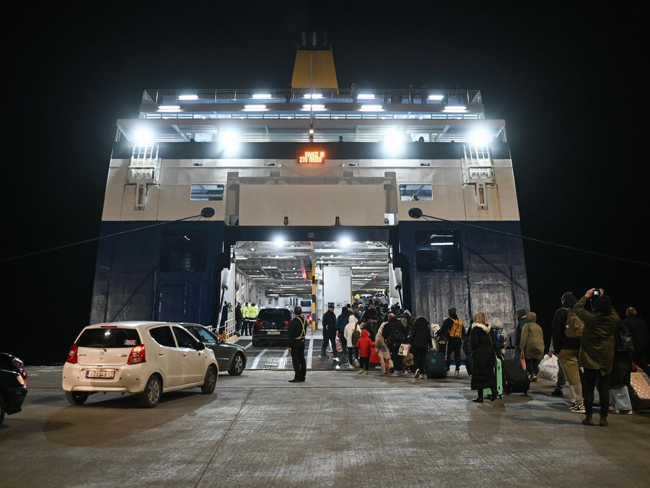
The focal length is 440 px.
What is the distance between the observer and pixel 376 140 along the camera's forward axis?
2273 centimetres

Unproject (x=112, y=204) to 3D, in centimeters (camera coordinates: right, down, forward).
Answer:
(-920, -169, 1917)

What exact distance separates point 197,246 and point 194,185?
277 cm

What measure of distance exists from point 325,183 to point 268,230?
323 centimetres

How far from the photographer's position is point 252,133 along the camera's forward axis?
843 inches

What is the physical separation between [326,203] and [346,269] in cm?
1015

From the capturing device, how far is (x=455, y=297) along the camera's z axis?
60.0ft

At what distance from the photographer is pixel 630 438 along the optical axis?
17.0ft

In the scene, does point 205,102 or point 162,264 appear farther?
point 205,102

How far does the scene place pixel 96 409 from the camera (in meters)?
7.19

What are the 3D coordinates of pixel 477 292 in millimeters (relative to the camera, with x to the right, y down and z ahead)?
(6318, 2010, 18312)

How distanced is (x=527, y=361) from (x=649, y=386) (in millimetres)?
3502

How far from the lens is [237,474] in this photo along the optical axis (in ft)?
13.0

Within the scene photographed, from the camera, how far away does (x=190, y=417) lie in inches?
258

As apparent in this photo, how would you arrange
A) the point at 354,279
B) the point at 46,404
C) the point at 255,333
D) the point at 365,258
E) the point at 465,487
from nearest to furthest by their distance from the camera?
the point at 465,487 < the point at 46,404 < the point at 255,333 < the point at 365,258 < the point at 354,279

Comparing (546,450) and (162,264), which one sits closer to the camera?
(546,450)

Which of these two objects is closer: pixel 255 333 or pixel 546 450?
pixel 546 450

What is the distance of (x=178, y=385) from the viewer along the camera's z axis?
809 cm

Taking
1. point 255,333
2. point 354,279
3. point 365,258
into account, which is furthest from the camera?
point 354,279

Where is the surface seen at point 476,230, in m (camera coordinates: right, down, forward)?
(6.50, -0.59, 19.00)

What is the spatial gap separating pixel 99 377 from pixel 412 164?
1563cm

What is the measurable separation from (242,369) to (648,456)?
9.57 metres

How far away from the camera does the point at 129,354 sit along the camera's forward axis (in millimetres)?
7223
